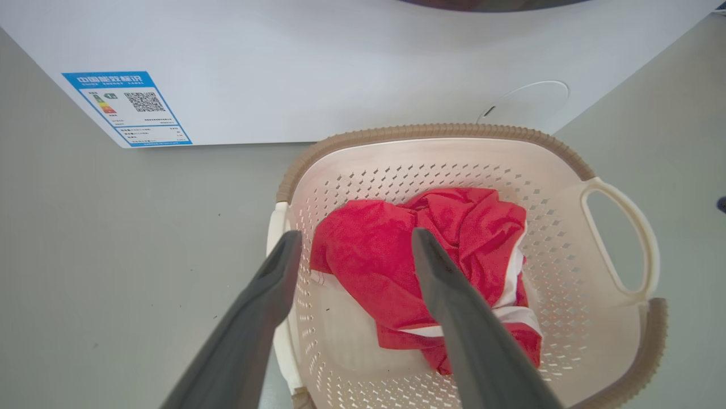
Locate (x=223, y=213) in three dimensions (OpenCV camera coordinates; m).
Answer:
(-0.168, 0.022, 0.336)

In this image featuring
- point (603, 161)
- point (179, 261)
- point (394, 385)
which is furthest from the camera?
point (603, 161)

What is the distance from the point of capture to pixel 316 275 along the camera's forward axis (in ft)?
1.041

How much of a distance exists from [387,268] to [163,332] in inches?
9.77

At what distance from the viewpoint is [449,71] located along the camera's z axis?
0.880 ft

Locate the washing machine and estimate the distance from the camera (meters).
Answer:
[351, 63], 0.248 meters

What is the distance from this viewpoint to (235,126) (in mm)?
323

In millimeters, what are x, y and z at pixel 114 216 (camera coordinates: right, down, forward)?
(-292, 24, 318)

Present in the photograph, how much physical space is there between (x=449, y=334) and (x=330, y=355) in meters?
0.262

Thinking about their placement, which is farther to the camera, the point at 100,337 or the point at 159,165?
the point at 159,165

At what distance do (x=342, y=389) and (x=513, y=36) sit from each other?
0.349m

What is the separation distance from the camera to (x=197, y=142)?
1.149 ft

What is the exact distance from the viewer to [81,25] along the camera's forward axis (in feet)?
0.618

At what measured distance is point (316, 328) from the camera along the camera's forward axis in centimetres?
28.8

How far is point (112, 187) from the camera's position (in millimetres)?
329

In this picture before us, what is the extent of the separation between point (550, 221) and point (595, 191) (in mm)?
52

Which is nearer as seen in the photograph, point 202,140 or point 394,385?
point 394,385

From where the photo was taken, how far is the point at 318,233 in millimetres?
322
